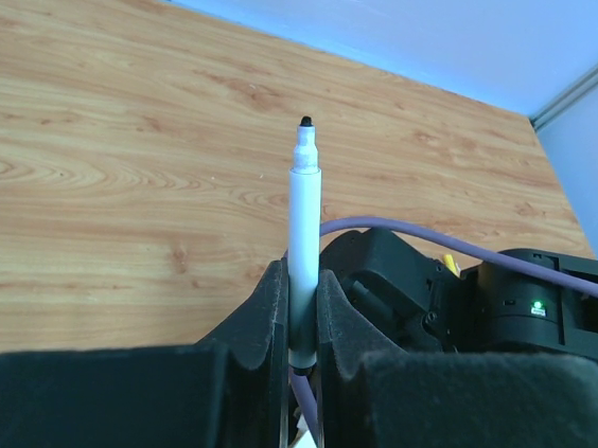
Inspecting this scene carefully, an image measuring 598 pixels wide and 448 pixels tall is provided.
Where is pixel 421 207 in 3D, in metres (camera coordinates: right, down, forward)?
(0.190, -0.026, 0.639)

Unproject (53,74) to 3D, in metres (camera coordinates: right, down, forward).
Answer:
(-0.286, -0.174, 0.483)

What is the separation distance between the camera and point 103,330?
1.234 feet

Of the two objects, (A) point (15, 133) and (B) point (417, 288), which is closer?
(B) point (417, 288)

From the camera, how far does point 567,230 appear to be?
31.08 inches

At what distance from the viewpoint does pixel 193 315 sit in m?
0.417

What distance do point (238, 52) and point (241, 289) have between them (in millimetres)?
385

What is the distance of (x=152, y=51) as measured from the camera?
56.5 cm

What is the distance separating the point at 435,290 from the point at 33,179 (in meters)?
0.395

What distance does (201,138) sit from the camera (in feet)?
1.733

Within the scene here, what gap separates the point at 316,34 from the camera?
2.377 feet

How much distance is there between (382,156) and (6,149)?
493mm

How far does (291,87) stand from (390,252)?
1.527ft

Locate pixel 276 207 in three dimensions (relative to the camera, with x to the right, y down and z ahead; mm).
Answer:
(-28, -21, 524)

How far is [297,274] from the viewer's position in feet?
0.408

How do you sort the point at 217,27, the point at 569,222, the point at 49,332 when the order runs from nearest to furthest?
the point at 49,332
the point at 217,27
the point at 569,222

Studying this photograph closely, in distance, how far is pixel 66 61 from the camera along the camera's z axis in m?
0.499

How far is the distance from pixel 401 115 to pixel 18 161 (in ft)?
1.898

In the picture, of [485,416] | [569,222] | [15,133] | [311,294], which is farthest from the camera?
[569,222]

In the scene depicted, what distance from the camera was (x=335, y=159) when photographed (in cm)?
61.1

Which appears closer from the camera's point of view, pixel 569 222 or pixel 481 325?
pixel 481 325

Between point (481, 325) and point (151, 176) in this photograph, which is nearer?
point (481, 325)

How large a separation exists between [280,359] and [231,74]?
574 millimetres
